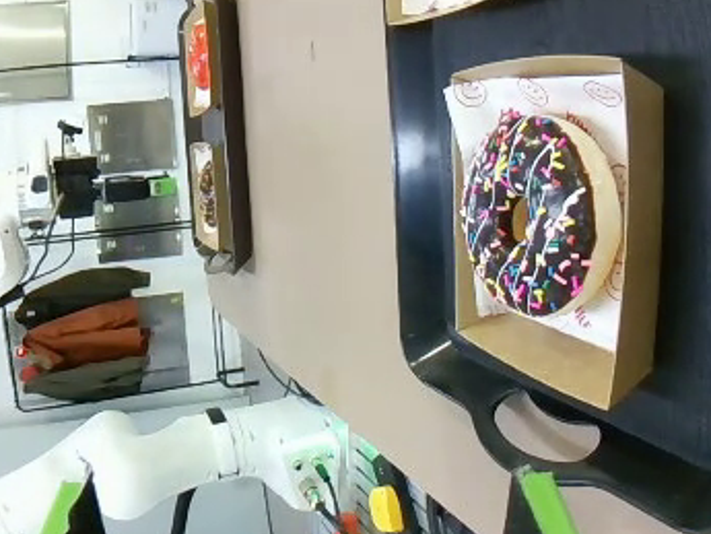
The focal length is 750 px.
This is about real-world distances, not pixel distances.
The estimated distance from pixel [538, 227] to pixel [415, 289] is 17.8 cm.
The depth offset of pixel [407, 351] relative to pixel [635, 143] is 21.2 cm.
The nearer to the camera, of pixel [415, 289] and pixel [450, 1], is pixel [450, 1].
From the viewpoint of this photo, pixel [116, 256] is 421.6 cm away.
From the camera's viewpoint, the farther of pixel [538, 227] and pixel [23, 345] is pixel [23, 345].
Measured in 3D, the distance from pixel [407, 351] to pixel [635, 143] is 25.0 cm.
